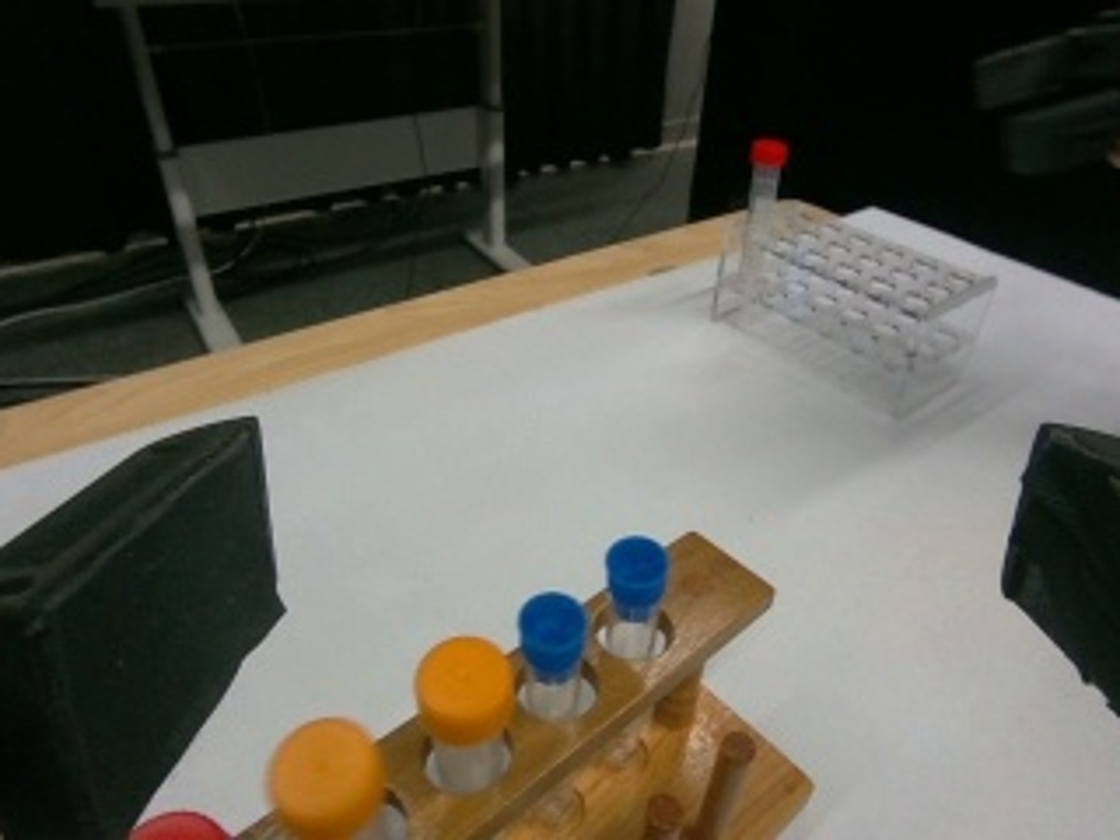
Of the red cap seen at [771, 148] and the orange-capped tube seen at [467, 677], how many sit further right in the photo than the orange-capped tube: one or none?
one
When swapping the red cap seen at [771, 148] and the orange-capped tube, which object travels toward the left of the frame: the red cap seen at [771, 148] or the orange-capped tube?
the red cap
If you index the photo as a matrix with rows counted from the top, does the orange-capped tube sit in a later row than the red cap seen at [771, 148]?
yes
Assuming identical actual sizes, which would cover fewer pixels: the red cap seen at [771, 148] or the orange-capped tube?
the red cap
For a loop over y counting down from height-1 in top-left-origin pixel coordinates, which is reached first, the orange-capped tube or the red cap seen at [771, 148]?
the orange-capped tube
